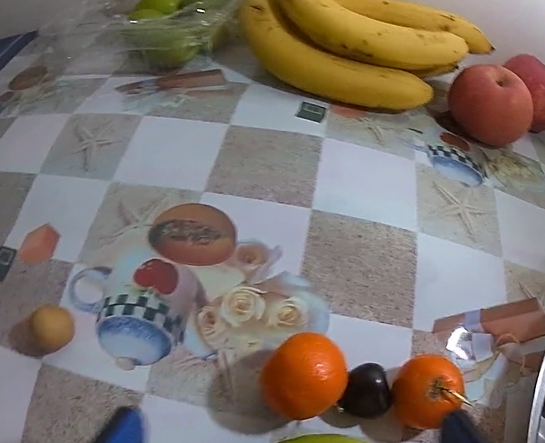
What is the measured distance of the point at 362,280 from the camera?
204mm

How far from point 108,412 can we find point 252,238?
0.412 ft

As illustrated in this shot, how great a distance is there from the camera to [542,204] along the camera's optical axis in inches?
9.86

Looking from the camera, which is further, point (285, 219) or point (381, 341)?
point (285, 219)

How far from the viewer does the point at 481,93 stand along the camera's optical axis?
250mm

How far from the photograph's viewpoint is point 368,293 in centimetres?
20.0

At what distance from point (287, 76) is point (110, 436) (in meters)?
0.273

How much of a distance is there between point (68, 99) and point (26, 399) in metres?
0.253

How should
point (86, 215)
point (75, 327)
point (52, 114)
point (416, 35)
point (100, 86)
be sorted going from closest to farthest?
point (75, 327) < point (86, 215) < point (416, 35) < point (52, 114) < point (100, 86)

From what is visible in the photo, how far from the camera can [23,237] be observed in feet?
0.701

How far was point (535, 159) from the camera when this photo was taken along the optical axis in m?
0.283

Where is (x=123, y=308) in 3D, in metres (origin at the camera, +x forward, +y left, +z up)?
(0.190, 0.083, -0.045)

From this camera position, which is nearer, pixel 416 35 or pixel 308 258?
pixel 308 258

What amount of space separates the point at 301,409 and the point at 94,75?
1.115 feet

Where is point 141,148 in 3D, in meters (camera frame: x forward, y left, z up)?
(0.253, 0.093, 0.056)

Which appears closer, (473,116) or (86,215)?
(86,215)

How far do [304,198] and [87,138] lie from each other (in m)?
0.173

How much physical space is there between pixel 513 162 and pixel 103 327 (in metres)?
0.335

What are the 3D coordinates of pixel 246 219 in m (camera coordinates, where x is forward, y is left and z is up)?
(0.222, 0.015, 0.001)

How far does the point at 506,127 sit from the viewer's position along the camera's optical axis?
0.251 m

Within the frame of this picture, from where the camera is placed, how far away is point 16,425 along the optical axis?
148 millimetres

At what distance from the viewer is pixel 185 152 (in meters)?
0.250

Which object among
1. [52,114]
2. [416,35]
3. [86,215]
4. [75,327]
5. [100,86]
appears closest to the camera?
[75,327]
